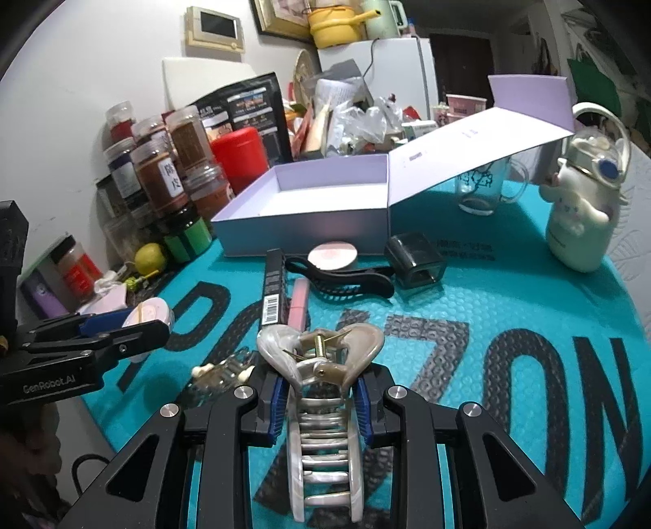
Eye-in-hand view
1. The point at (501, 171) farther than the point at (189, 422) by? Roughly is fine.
188 mm
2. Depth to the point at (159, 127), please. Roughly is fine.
295 mm
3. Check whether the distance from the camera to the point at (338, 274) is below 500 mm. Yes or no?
yes
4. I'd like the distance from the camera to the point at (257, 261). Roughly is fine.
308 mm
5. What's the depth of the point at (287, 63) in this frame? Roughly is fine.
761 mm
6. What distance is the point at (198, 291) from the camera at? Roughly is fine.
283 mm
